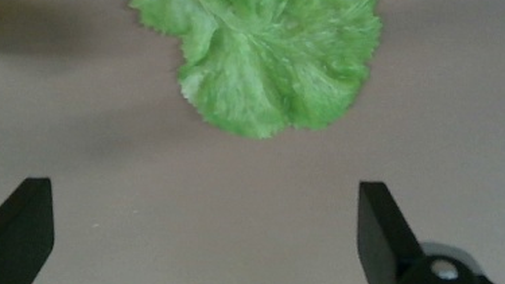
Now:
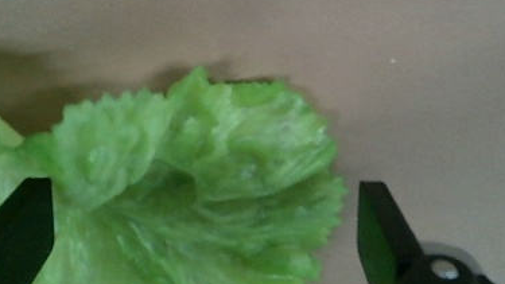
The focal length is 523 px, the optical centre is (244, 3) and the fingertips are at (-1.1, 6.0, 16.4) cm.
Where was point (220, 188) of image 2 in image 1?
[316, 22]
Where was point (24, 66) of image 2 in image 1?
out of view
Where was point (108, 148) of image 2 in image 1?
out of view
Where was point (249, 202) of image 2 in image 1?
[331, 30]
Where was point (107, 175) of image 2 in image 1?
[266, 13]
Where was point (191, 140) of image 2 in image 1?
out of view
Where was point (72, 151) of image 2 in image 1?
out of view
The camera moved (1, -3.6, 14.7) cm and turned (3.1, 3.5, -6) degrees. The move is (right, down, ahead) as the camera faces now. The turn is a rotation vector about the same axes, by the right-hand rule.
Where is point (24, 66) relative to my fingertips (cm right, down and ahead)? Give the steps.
Match in image 1: out of view, so can't triangulate
Depth ≈ 15.7 cm
Right of the camera = (x - centre x) × depth / focal length = (24 - 244) × 15.7 / 523 = -6.6 cm
Down from the camera = (y - centre y) × depth / focal length = (66 - 3) × 15.7 / 523 = 1.9 cm
Offset = (right, down, depth) - fingertips = (-6.6, 1.9, 15.7) - (-1.1, 6.0, 16.4) = (-5.5, -4.1, -0.7) cm
Between the fingers? no
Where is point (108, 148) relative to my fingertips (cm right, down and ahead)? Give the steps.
Match in image 1: out of view, so can't triangulate
Depth ≈ 14.9 cm
Right of the camera = (x - centre x) × depth / focal length = (108 - 244) × 14.9 / 523 = -3.9 cm
Down from the camera = (y - centre y) × depth / focal length = (148 - 3) × 14.9 / 523 = 4.1 cm
Offset = (right, down, depth) - fingertips = (-3.9, 4.1, 14.9) - (-1.1, 6.0, 16.4) = (-2.8, -1.9, -1.5) cm
Between the fingers? no
